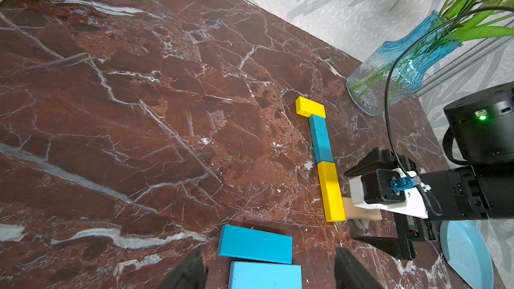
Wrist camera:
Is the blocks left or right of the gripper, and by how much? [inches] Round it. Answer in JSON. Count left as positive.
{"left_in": -4}
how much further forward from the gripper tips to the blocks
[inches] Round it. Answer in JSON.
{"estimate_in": 7}
